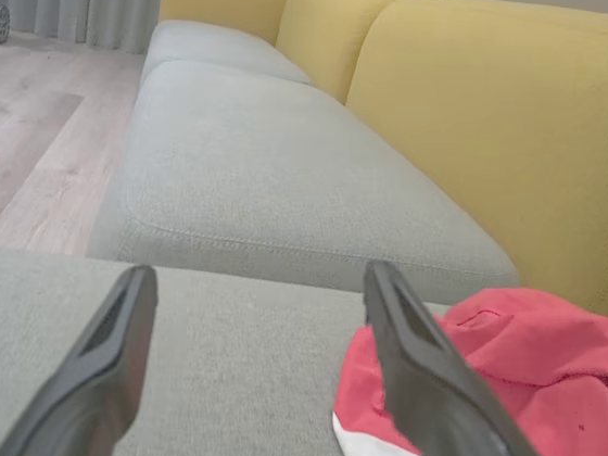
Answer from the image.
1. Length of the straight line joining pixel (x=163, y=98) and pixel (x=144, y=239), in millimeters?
549
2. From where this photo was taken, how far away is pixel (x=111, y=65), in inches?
114.4
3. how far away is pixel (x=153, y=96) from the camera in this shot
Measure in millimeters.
1084
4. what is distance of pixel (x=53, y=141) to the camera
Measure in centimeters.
163.1
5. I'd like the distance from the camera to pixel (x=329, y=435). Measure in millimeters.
295
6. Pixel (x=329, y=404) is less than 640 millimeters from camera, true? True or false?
True
